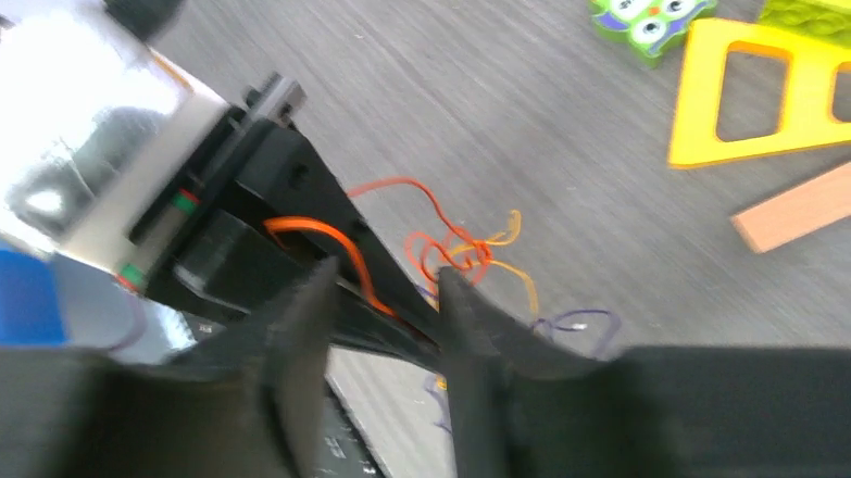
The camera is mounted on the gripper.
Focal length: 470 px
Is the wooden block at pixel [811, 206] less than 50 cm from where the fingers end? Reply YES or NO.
YES
